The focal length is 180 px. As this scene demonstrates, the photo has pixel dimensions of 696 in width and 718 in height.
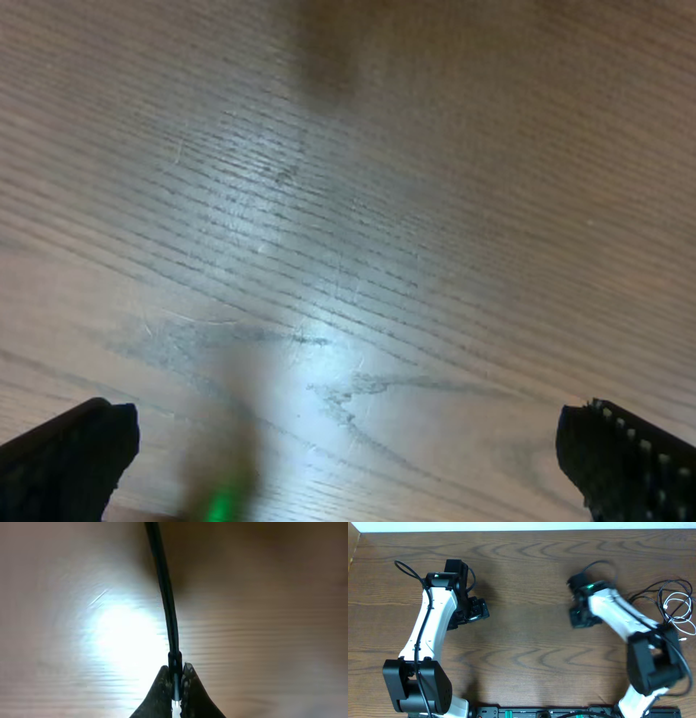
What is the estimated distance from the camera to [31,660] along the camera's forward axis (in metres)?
0.13

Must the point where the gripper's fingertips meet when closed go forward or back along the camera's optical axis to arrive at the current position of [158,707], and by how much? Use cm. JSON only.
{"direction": "back", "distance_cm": 3.5}

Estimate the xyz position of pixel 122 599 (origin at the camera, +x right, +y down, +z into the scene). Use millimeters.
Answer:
(-33, -13, 118)

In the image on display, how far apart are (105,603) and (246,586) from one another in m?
0.10

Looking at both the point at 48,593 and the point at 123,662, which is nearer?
the point at 48,593

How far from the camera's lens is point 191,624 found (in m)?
0.13

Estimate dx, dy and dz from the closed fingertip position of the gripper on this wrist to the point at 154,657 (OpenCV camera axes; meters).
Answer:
(-0.014, -0.004, 0.047)

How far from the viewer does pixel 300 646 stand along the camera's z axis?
15.0 cm

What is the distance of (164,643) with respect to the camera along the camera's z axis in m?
0.14

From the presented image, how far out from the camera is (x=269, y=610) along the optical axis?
0.433 feet

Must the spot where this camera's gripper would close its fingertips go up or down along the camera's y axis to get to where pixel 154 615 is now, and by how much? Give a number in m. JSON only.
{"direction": "up", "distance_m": 0.038}

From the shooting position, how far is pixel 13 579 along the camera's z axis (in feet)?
0.35

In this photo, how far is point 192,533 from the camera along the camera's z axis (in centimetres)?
10.5

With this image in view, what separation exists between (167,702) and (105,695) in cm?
11.4

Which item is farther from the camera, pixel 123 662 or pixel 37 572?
pixel 123 662

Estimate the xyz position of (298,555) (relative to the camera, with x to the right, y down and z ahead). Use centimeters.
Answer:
(8.3, -4.2, 11.6)

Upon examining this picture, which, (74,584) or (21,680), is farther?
(21,680)

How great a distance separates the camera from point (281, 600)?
0.424ft

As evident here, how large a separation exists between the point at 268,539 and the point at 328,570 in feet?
0.17

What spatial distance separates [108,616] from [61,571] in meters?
0.04

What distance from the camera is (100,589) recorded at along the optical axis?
11.4 centimetres

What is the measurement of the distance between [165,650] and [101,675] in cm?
5.8

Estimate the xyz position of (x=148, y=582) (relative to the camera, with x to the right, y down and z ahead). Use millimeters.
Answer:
(-15, -24, 115)

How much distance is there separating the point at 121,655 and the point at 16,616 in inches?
2.92

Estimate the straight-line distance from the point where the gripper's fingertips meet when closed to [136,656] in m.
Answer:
0.05
